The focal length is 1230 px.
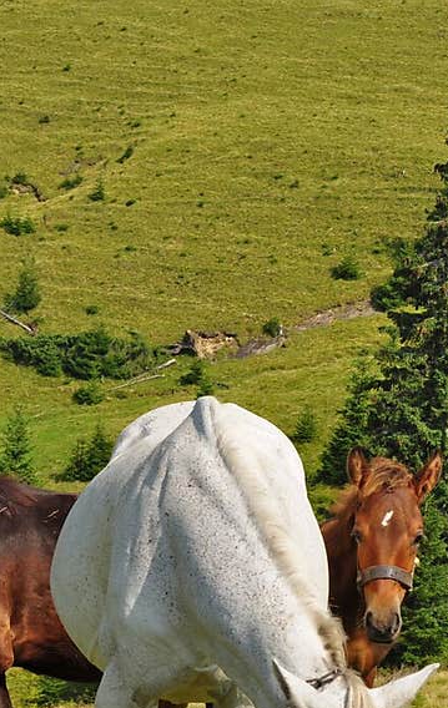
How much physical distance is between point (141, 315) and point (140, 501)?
233 feet

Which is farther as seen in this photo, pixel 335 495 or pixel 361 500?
pixel 335 495

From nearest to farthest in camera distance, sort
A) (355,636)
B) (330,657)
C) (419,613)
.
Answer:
1. (330,657)
2. (355,636)
3. (419,613)

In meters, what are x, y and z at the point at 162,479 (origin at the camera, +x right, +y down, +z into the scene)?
(-0.28, 0.58, 5.65)

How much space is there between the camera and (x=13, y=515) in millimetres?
8590

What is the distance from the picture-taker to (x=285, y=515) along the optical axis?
5364 millimetres

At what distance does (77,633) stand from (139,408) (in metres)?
54.8

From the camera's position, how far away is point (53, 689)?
126ft

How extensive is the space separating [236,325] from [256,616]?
229ft

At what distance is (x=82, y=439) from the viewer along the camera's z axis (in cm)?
5682

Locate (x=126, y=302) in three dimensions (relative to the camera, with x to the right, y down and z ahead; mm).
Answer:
(-6180, -3218, 78332)

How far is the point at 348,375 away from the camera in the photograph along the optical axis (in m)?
61.2

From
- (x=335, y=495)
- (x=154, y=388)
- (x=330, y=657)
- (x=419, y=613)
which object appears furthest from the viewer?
(x=154, y=388)

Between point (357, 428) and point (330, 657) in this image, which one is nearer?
point (330, 657)

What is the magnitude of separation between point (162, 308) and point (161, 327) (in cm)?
246

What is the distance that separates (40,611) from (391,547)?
2486mm

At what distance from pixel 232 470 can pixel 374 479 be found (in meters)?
3.79

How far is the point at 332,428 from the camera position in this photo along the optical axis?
54.1 m

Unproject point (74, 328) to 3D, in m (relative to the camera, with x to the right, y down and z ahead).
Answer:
(-9.06, -1.52, 74.52)

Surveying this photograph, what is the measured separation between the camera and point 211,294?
78.5 metres

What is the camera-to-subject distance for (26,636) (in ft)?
26.7

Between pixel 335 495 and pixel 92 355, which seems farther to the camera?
pixel 92 355

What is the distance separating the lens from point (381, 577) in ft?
28.0
